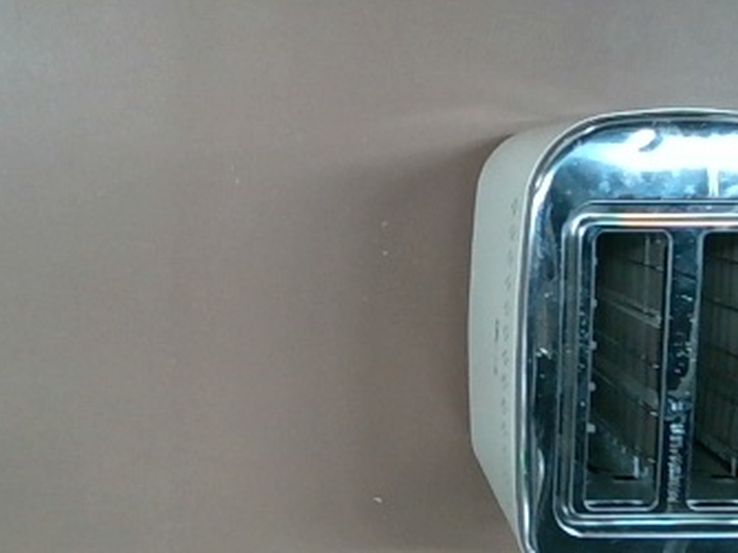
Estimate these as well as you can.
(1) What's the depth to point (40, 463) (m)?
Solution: 0.598 m
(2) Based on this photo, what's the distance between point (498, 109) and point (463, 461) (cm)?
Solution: 24.8 cm
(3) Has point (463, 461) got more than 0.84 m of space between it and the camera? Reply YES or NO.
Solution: NO
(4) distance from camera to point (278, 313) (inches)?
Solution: 23.4 in
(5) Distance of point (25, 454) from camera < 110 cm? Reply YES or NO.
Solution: YES
